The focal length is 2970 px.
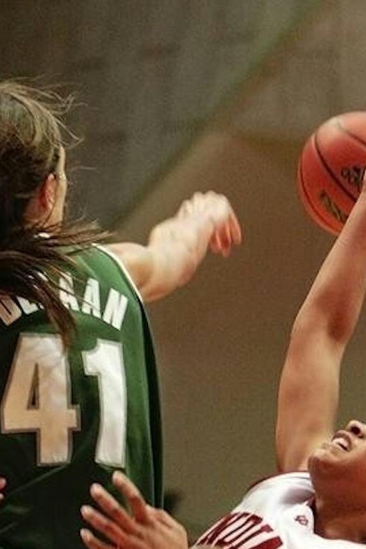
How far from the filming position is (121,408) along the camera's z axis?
4634 mm

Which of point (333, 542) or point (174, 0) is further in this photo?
point (174, 0)

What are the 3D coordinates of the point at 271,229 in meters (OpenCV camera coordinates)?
(0.53, -0.27, 17.84)

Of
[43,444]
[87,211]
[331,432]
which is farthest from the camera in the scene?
[87,211]

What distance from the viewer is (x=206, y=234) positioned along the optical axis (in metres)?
6.39

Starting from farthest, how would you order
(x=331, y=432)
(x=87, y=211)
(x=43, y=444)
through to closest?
(x=87, y=211) > (x=331, y=432) > (x=43, y=444)

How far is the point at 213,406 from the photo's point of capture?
18.5 meters

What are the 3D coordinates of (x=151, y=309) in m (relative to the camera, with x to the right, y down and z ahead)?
(-0.19, 0.21, 17.78)

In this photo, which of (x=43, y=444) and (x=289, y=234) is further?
(x=289, y=234)

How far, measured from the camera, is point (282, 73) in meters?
16.9

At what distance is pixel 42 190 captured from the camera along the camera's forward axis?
185 inches

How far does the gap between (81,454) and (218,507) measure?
13.8 meters

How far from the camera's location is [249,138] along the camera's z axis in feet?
56.3

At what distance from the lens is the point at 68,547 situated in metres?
4.45

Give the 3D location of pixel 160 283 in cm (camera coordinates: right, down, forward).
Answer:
(-5, 2, 598)

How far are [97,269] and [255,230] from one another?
13038 millimetres

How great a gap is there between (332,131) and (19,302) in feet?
7.86

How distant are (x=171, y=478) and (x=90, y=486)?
1401 centimetres

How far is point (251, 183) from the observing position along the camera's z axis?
17.4m

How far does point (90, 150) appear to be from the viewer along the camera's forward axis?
55.1 feet

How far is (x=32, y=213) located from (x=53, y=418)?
378 mm

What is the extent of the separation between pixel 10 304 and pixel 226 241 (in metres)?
2.10

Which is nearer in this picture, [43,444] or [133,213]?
[43,444]
